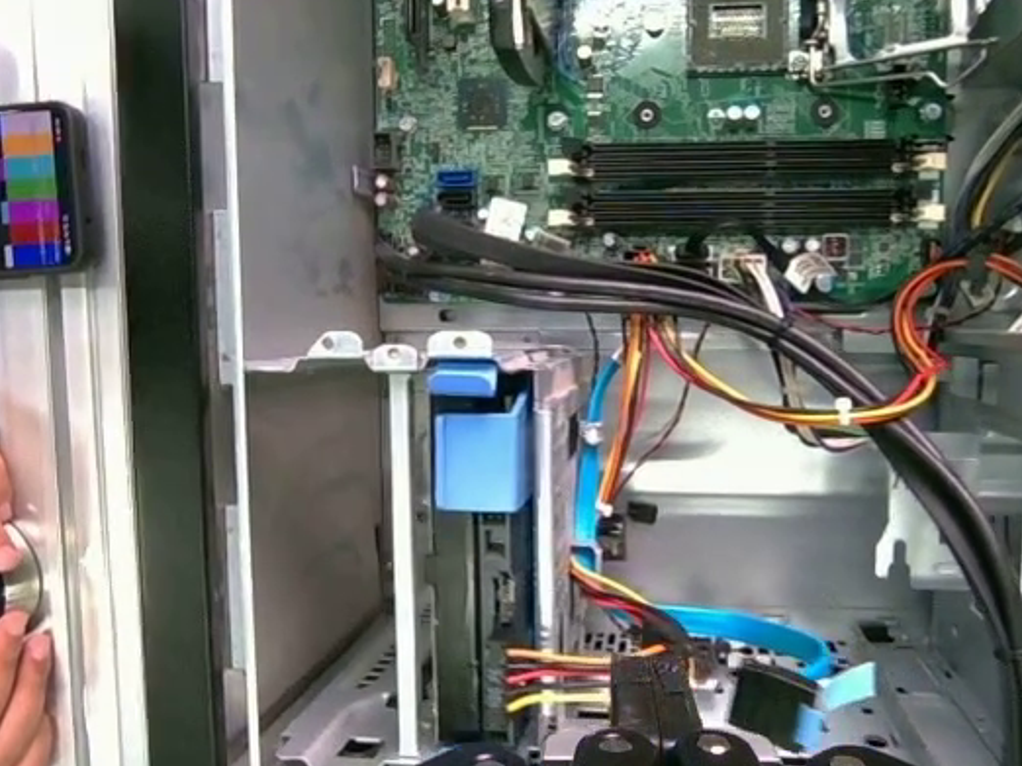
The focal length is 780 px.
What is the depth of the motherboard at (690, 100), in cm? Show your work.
Physical size ≈ 24.3 cm
Edges: (379, 98), (947, 103)
Size in pixels = sqrt((947 - 379)^2 + (103 - 98)^2) = 568 px
Depth = focal length * physical size / size in pixels = 780 * 24.3 / 568 = 33.4 cm
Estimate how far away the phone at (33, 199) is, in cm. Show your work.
Physical size ≈ 8.0 cm
Edges: (33, 104), (33, 275)
Size in pixels = 275 - 104 = 171 px
Depth = focal length * physical size / size in pixels = 780 * 8.0 / 171 = 36.5 cm
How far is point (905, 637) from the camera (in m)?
0.345
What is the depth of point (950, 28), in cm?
29.8
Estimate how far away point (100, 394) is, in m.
0.383
